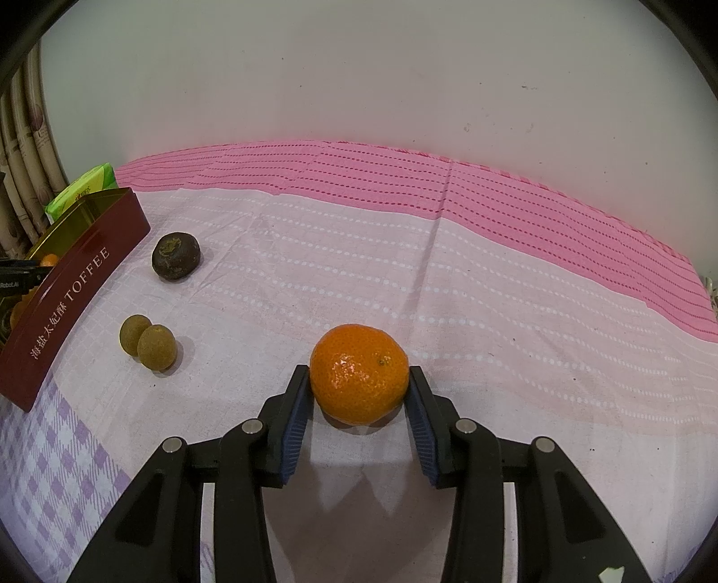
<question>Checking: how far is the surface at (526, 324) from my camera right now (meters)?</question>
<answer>Somewhere near 0.145 meters.</answer>
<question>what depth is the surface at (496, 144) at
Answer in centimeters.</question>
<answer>That's 25.7 centimeters.</answer>
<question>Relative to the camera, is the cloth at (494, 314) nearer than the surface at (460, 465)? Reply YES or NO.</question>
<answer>NO</answer>
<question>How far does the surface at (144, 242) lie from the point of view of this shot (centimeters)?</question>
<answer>20.3 centimeters from the camera.</answer>
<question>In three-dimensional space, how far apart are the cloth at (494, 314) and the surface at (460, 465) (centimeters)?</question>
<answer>Estimated: 10.7 centimeters.</answer>
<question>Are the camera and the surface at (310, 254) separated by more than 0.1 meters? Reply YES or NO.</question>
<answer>YES</answer>
